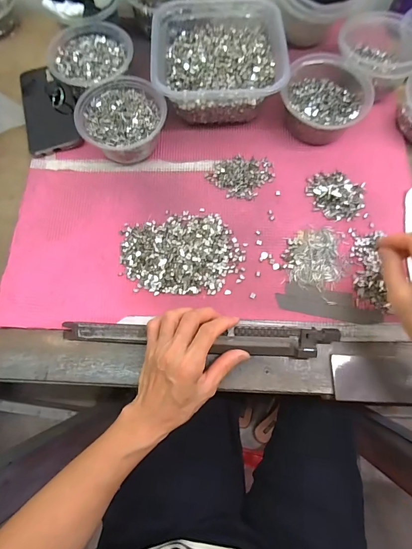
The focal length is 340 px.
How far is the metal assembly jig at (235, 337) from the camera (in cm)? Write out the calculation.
Edge pixels: (62, 323), (339, 341)
True span ~ 31.8 cm
Span in pixels = sqrt((339 - 62)**2 + (341 - 323)**2) = 278 px
Distance from the camera = focal length * true span / span in pixels = 340 * 31.8 / 278 = 38.9 cm
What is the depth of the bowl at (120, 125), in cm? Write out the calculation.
Edge pixels: (73, 118), (166, 118)
True span ~ 12.7 cm
Span in pixels = 166 - 73 = 93 px
Distance from the camera = focal length * true span / span in pixels = 340 * 12.7 / 93 = 46.4 cm
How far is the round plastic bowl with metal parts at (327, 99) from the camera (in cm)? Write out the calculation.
Edge pixels: (280, 95), (374, 95)
True span ~ 12.8 cm
Span in pixels = 374 - 280 = 94 px
Distance from the camera = focal length * true span / span in pixels = 340 * 12.8 / 94 = 46.3 cm
